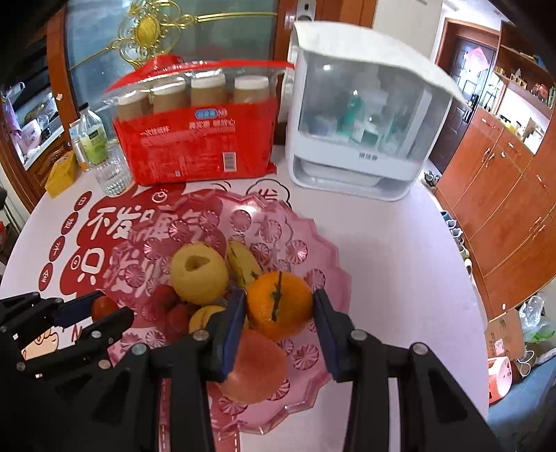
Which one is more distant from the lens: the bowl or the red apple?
The bowl

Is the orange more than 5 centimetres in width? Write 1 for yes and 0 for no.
0

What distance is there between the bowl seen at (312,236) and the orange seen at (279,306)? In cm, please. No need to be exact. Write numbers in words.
Fifteen centimetres

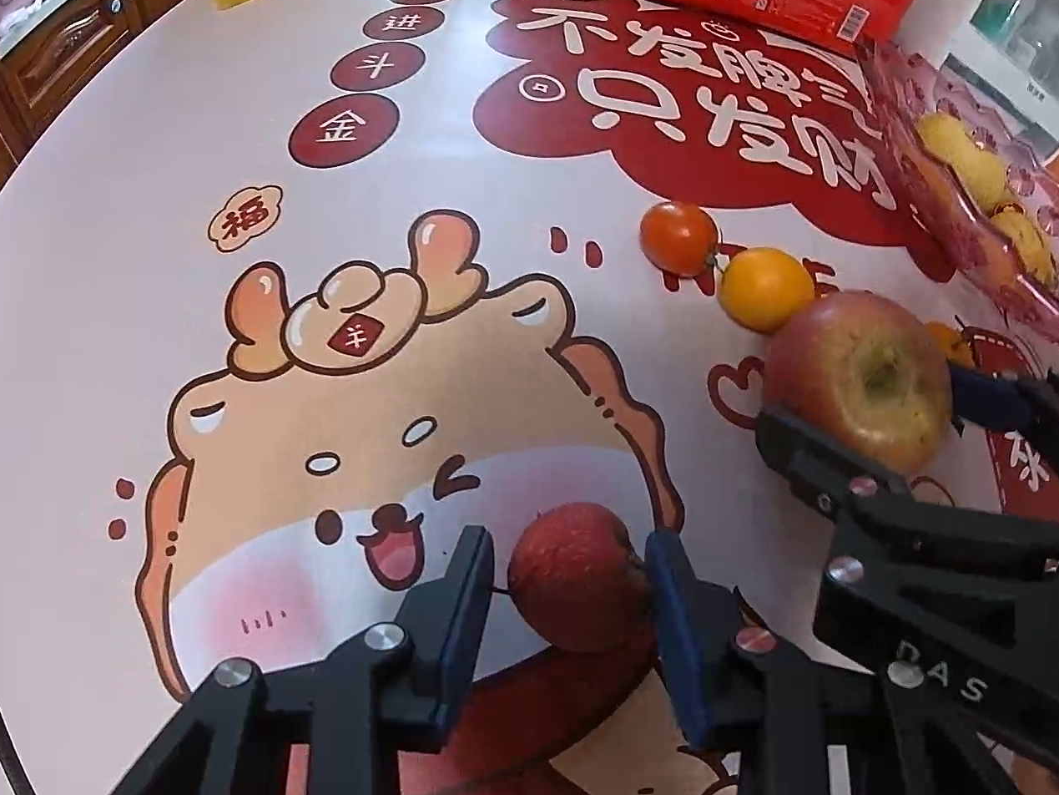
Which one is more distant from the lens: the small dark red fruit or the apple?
The apple

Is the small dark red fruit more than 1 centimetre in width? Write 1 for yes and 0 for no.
1

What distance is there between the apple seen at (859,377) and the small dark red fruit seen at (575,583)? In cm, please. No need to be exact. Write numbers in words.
Ten centimetres

